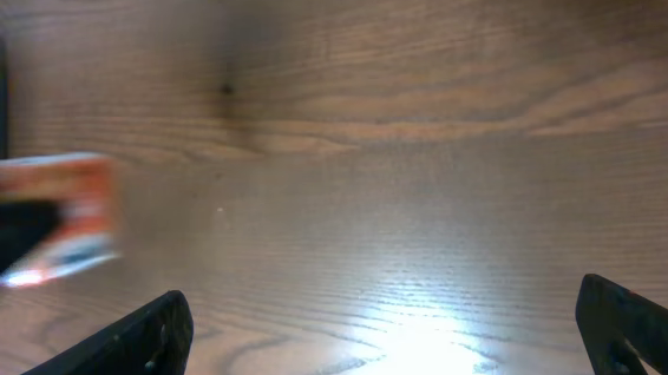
The orange box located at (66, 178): nearer than 14 centimetres to the end effector's fingertips? True or false?
False

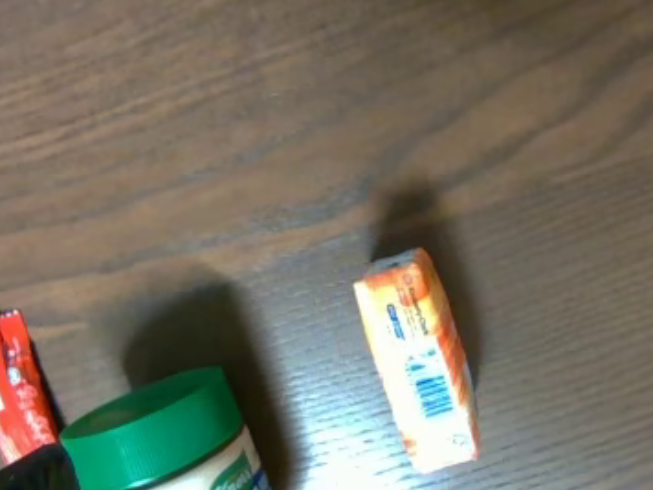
The orange box located at (411, 333): nearer than 30 centimetres to the end effector's fingertips? True or false?
True

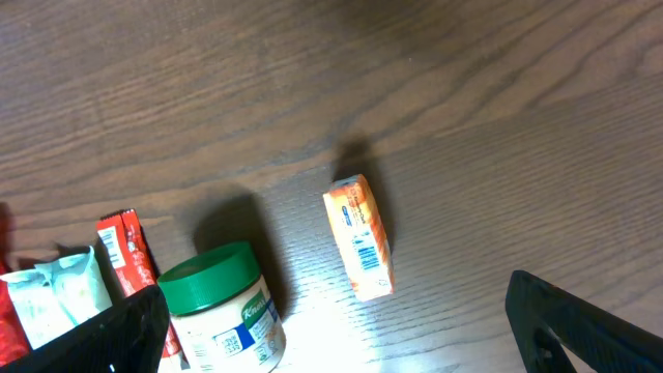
The orange box located at (355, 221): nearer than 20 centimetres to the end effector's fingertips? True or false?
True

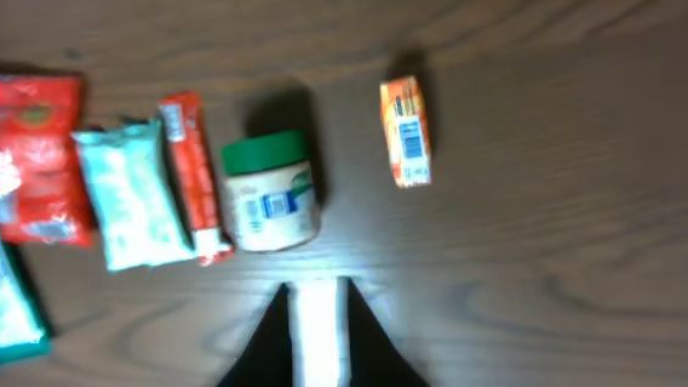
The pale mint packet located at (121, 152): nearer than 10 centimetres to the end effector's fingertips? True or false?
False

